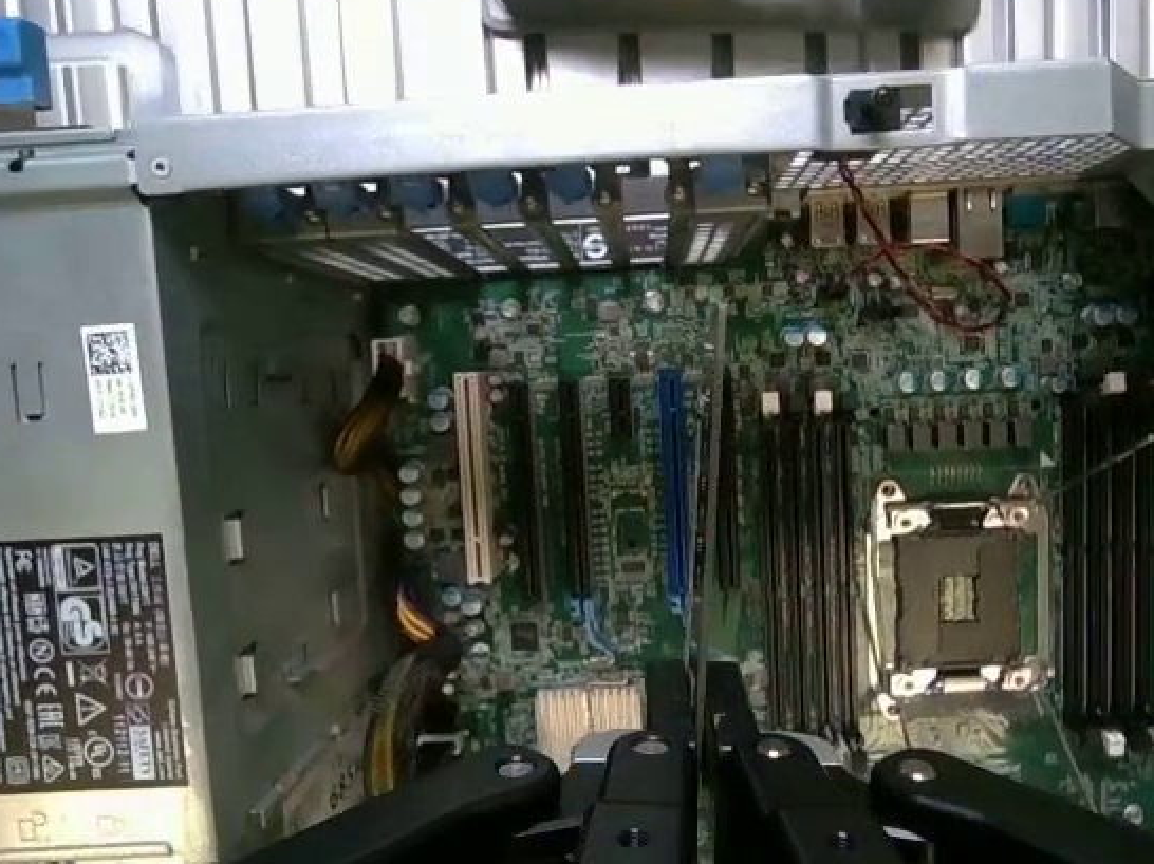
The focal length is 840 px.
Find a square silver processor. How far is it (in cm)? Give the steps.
Position in the image: (947, 609)
Endpoints: (955, 501), (961, 691)
Span in pixels = √((961 - 955)² + (691 - 501)²) = 190 px
Physical span ≈ 8.1 cm
Distance = focal length × physical span / span in pixels = 840 × 8.1 / 190 = 35.8 cm
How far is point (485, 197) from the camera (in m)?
0.223
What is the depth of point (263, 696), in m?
0.238
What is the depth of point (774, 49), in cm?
35.1
